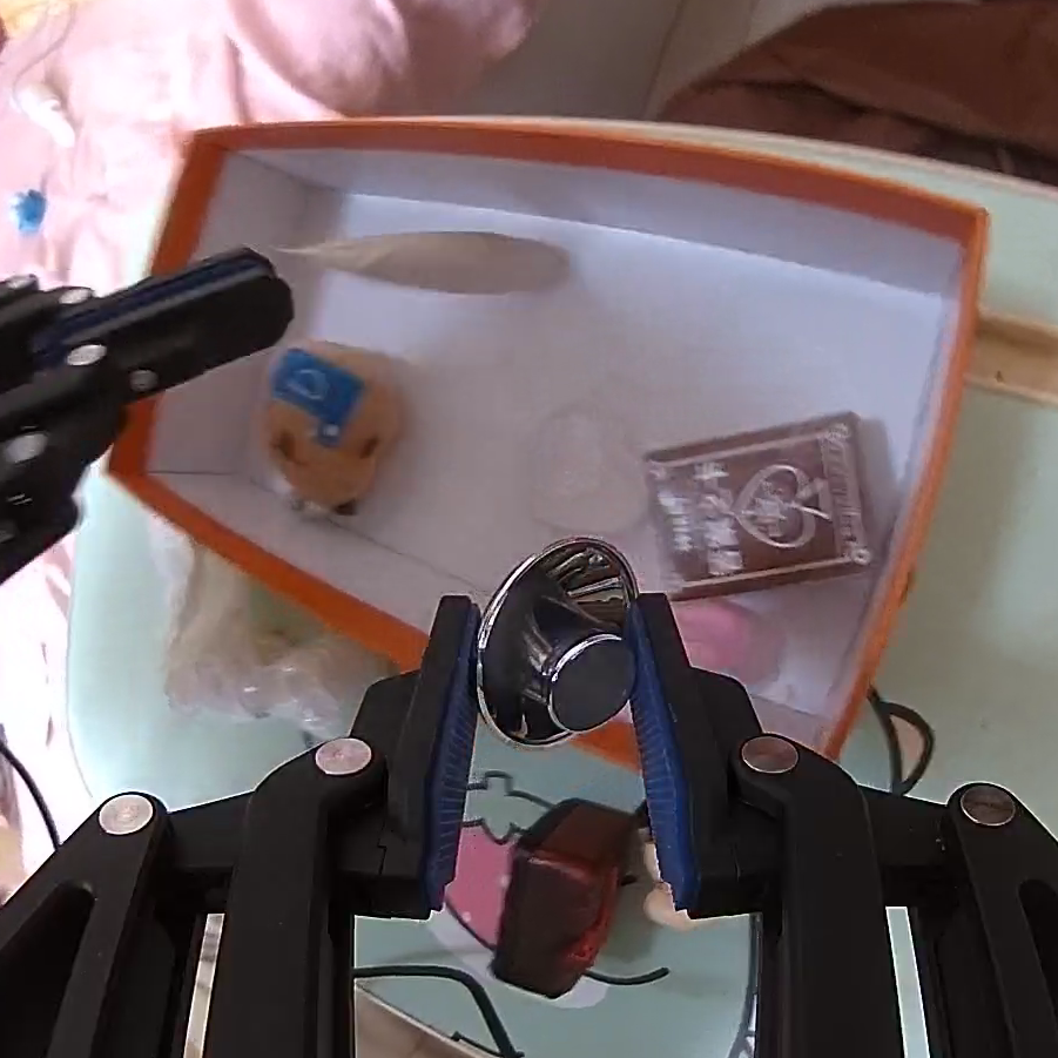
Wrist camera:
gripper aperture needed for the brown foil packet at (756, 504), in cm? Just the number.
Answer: 5
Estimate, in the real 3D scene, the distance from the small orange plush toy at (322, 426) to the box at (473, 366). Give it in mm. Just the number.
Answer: 53
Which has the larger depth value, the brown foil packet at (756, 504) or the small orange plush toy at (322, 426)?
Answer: small orange plush toy
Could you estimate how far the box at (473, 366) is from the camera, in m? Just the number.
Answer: 0.23
